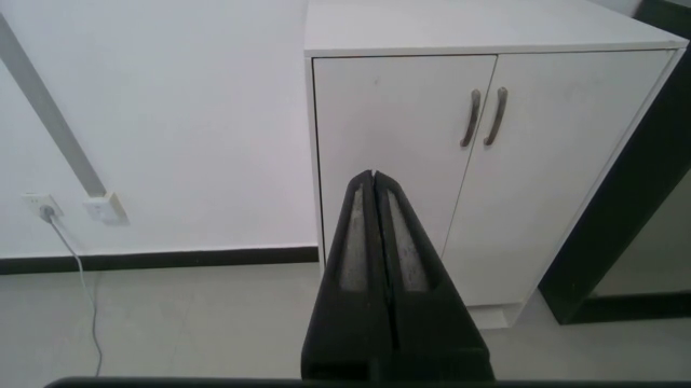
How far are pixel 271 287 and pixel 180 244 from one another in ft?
0.919

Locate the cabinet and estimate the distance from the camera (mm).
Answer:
(486,129), 493 mm

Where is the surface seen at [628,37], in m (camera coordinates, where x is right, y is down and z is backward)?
(0.355, -0.201, -0.435)

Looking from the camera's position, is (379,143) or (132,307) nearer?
(379,143)

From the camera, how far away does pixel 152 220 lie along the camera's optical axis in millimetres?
923

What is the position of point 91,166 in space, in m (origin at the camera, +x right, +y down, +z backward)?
(-0.571, -0.073, -0.799)

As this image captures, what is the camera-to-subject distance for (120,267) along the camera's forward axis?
1028mm

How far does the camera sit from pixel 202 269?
3.396 ft

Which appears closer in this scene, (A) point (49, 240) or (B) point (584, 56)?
(B) point (584, 56)

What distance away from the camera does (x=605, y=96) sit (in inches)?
18.50

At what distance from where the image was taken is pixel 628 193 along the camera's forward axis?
0.661 meters

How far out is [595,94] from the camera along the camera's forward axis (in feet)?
1.530

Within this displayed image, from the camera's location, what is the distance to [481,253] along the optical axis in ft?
2.250

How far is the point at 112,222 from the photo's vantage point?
91.8 cm

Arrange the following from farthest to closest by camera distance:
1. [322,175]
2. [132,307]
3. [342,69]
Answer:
[132,307], [322,175], [342,69]

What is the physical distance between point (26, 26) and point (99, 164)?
0.290 metres

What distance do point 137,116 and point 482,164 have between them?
67.1 centimetres

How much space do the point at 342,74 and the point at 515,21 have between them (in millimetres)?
268
